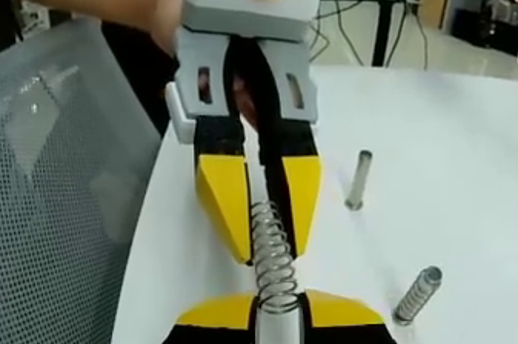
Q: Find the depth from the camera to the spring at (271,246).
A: 13.3 centimeters
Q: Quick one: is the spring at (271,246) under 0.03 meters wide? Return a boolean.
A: true
